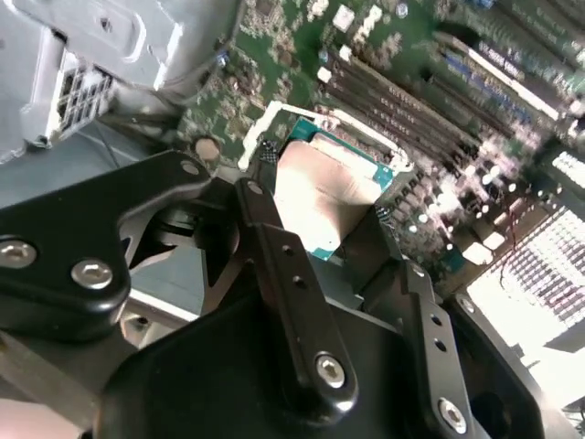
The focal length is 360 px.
Estimate the distance from the camera to pixel (554, 112). [inches]
8.8
Could you tell me how far apart pixel (501, 283) and pixel (365, 411) really are? [inches]
12.1
What's the depth of pixel (118, 339) in this frame? [inches]
2.5
